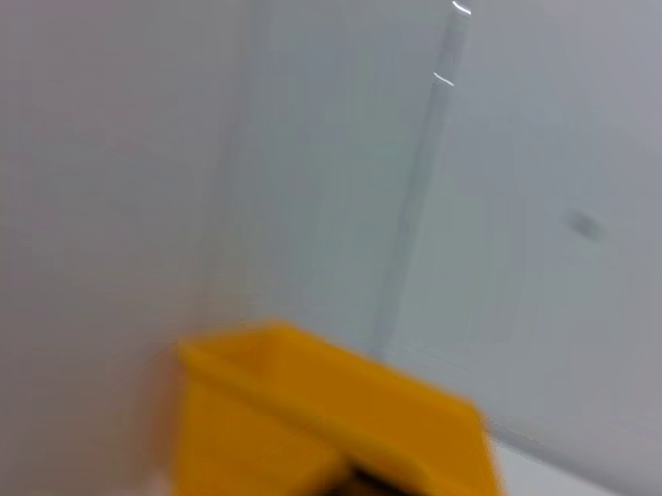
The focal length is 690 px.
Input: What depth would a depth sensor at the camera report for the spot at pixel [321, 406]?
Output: 57.3 centimetres
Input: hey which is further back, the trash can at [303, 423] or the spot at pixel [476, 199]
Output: the spot at pixel [476, 199]
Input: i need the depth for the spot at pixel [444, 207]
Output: 84.2 centimetres
